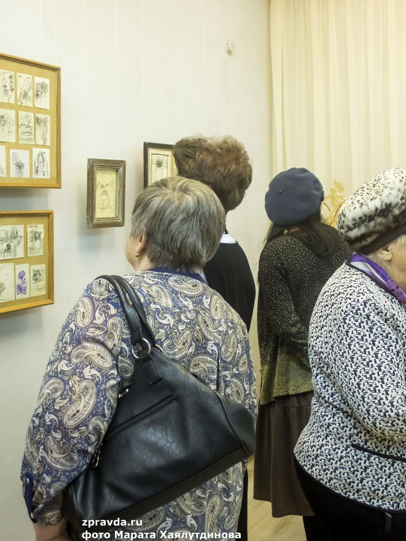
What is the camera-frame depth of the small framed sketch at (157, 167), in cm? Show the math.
Edges: (144, 142), (144, 187)
True size parallel to the image plane ≈ 21.5 cm
Size in pixels = 187 - 142 = 45 px
Focal length ≈ 580 px
Depth = focal length × true size / size in pixels = 580 × 21.5 / 45 = 277.1 cm
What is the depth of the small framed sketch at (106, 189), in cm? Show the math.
Edges: (106, 159), (105, 227)
True size parallel to the image plane ≈ 29.2 cm
Size in pixels = √((106 - 105)² + (227 - 159)²) = 68 px
Depth = focal length × true size / size in pixels = 580 × 29.2 / 68 = 249.1 cm
